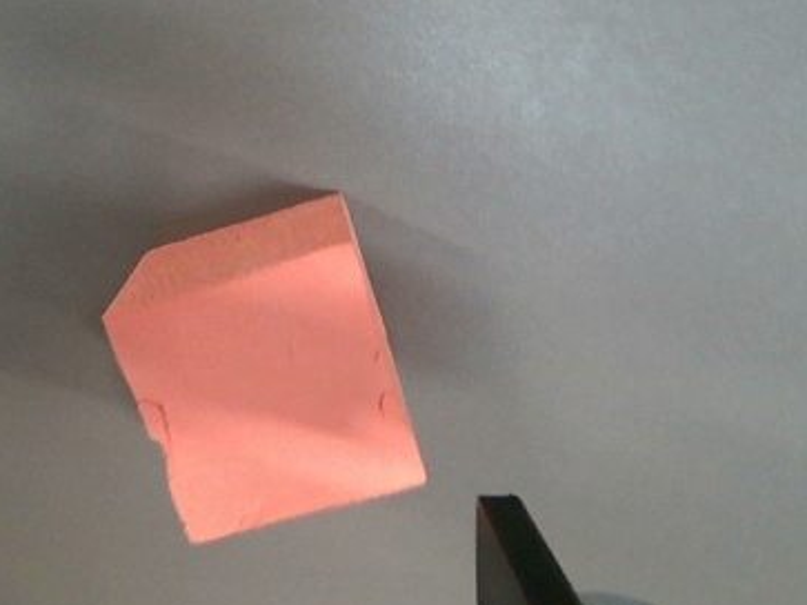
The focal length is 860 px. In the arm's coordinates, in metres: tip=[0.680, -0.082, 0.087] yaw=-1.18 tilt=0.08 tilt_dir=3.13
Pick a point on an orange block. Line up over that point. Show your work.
Orange block: at (245, 332)
Going straight down, the gripper lands at: (241, 435)
Error right in the picture ≈ 0.001 m
Error up in the picture ≈ 0.024 m
Picture right, in the arm's axes = (cos(yaw), sin(yaw)) = (cos(-1.18), sin(-1.18)) = (0.381, -0.925)
Picture up, in the arm's axes = (-sin(yaw), cos(yaw)) = (0.925, 0.381)
Move = error right · picture right + error up · picture up = 0.001 · (0.381, -0.925) + 0.024 · (0.925, 0.381) = (0.023, 0.008) m
Target = tip + move = (0.680, -0.082) + (0.023, 0.008) = (0.703, -0.074) m
Length of the move = √(0.023² + 0.008²) = 0.024 m
Lined up before moving (within 0.02 m)? 0.024 ≥ 0.02, so no
